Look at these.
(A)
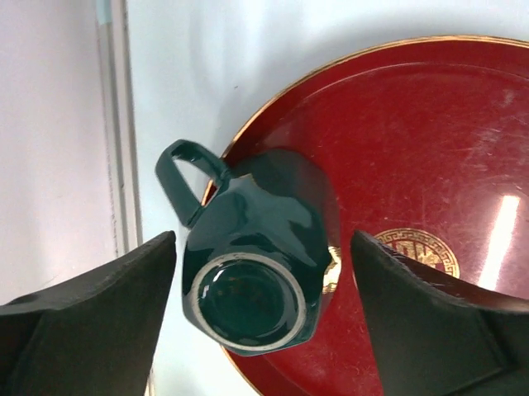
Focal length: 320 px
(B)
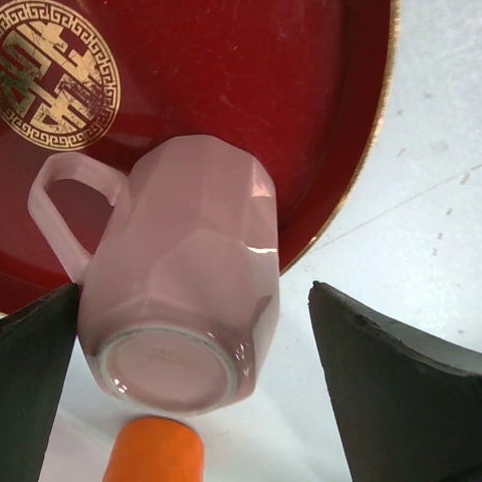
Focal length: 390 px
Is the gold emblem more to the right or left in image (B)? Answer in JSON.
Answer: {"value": "left"}
